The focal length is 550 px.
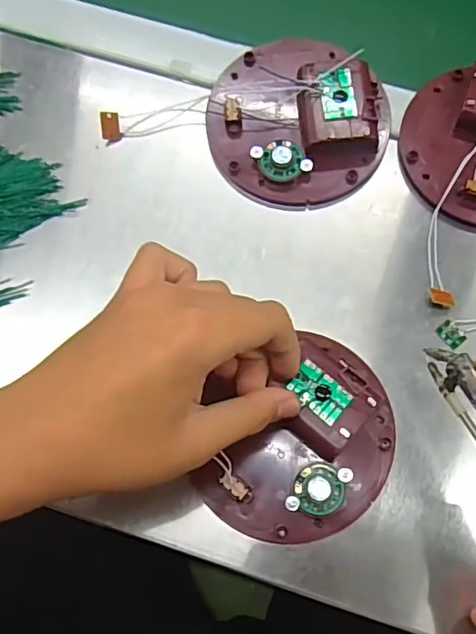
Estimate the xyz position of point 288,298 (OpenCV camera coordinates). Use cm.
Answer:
(3.2, -1.1, 34.7)

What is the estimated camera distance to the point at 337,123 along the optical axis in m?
0.36

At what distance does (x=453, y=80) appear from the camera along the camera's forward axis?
393mm

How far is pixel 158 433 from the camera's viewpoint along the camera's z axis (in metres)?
0.24

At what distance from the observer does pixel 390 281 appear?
35.1 cm

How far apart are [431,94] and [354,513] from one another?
28.6 cm

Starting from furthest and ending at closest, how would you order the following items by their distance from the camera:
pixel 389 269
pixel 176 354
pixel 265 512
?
pixel 389 269
pixel 265 512
pixel 176 354

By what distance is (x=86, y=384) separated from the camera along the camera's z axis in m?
0.23

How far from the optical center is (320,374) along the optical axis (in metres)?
0.31

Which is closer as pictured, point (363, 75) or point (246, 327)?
point (246, 327)

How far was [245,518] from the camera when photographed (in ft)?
1.00

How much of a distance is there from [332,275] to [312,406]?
0.09m

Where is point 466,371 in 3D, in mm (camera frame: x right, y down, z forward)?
(107, 25, 251)

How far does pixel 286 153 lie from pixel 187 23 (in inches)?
43.79

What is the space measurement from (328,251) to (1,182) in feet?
0.73

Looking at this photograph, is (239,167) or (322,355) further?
(239,167)

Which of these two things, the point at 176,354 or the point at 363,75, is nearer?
the point at 176,354

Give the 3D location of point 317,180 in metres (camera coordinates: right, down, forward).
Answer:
(0.053, -0.090, 0.374)

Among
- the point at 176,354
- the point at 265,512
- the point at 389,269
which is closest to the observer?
the point at 176,354

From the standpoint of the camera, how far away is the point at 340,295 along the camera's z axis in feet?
1.15

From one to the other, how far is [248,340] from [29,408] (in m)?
0.10

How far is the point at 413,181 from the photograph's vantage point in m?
0.37

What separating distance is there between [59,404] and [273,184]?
21.6 cm
